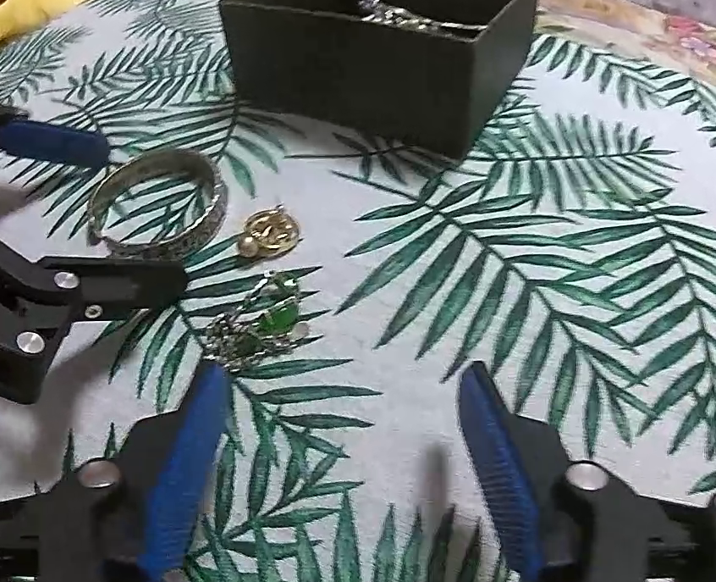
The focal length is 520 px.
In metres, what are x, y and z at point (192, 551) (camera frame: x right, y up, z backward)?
(-0.044, -0.071, -0.124)

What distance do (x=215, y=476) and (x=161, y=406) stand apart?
0.030m

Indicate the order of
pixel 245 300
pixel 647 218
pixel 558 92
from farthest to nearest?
pixel 558 92 > pixel 647 218 > pixel 245 300

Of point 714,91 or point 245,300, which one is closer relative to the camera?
point 245,300

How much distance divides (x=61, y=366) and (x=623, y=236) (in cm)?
21.6

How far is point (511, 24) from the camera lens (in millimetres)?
212

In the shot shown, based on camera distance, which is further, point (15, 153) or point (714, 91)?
point (714, 91)

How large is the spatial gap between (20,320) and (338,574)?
0.103m

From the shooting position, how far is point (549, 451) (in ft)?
0.288

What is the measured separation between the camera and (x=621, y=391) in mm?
148

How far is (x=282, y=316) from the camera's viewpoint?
161 millimetres

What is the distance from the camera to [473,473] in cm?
13.6

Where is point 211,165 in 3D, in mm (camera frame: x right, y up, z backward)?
(-63, 53, -214)

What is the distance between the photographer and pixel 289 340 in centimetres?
16.5

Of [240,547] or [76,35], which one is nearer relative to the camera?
[240,547]

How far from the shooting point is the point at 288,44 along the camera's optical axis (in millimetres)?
214

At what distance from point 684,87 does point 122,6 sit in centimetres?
46.0

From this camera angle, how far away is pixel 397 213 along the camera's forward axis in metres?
0.200

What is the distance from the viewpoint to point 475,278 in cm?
17.9

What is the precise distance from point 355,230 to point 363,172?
3.5 cm

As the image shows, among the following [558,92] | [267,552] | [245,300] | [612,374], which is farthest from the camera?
[558,92]

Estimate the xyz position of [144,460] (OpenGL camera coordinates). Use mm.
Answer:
(-37, -30, -82)

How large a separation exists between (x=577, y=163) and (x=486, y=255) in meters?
0.076
